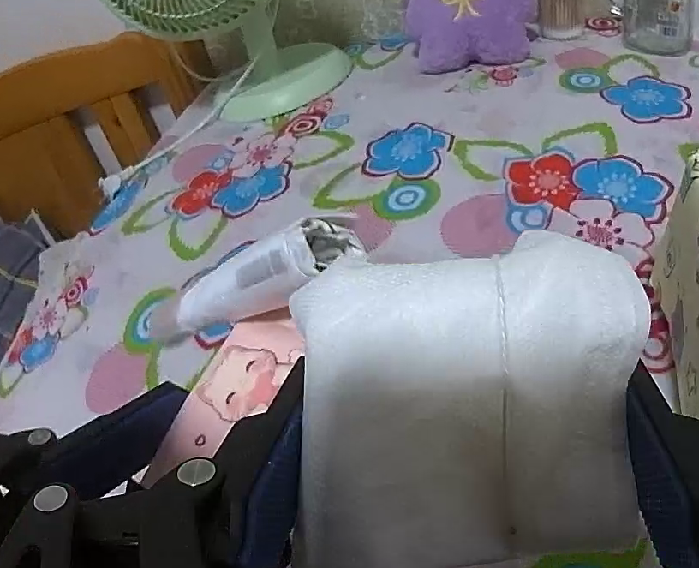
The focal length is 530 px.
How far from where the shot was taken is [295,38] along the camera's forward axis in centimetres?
66.3

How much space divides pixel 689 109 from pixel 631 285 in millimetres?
374

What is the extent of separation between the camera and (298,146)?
478 mm

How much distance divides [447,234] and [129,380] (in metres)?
0.234

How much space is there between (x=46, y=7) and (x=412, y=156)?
0.698 metres

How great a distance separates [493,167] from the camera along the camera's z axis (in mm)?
373

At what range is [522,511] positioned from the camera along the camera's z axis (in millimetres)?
91

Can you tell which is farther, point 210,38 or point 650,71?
point 210,38

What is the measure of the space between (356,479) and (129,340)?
30.3 cm

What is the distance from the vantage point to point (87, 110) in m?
0.788

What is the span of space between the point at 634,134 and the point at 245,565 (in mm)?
403

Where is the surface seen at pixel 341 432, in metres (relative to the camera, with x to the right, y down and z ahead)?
(-0.002, 0.029, 0.100)

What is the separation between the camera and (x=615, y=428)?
9.0 centimetres

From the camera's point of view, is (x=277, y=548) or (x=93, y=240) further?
(x=93, y=240)

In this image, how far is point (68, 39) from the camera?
704 millimetres

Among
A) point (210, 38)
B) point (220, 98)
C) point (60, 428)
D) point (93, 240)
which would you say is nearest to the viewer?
point (60, 428)

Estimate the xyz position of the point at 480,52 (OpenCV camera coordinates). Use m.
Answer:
(0.127, -0.236, 0.489)

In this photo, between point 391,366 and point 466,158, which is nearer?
point 391,366

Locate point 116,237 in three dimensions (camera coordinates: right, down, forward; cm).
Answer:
(-22.0, -3.7, 45.7)

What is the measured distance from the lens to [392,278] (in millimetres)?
110

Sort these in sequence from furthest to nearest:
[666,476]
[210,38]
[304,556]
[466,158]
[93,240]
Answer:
[210,38], [93,240], [466,158], [304,556], [666,476]

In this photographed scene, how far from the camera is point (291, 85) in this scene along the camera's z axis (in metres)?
0.544
